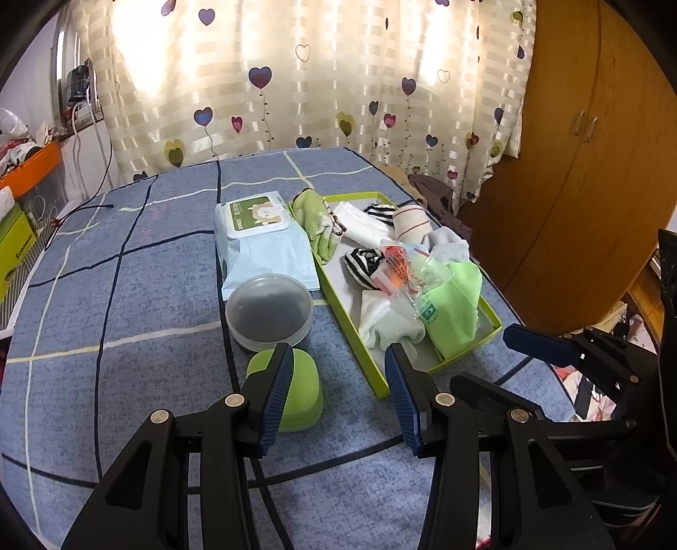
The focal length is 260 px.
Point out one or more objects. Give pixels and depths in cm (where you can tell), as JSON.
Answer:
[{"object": "green cloth", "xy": [455, 309], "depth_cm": 24.3}, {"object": "striped sock", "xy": [362, 262], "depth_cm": 27.5}, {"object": "wooden wardrobe", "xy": [584, 148]}, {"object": "green glove", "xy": [315, 220], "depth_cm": 28.6}, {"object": "small green container", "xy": [296, 389]}, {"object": "lime-green tray", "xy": [379, 383], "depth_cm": 19.9}]

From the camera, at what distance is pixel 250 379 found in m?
0.090

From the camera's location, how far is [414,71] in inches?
24.00

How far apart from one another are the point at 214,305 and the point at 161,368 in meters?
0.090

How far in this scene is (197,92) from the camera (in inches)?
16.40

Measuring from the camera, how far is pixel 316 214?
290mm

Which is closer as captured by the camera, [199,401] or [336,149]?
[199,401]

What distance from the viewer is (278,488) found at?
14.8 centimetres

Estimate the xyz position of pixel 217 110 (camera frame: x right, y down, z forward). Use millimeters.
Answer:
(-284, -414, 473)

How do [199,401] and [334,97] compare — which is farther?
[334,97]

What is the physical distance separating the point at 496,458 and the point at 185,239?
0.396 m

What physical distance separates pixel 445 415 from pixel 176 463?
0.084 metres

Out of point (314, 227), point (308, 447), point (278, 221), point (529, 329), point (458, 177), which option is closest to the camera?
point (529, 329)

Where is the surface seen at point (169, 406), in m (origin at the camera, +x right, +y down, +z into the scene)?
(-0.149, 0.109, 0.178)

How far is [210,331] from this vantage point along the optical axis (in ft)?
0.776

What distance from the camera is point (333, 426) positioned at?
190 millimetres

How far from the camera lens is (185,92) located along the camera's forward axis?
1.311ft

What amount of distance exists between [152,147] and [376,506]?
0.771 meters
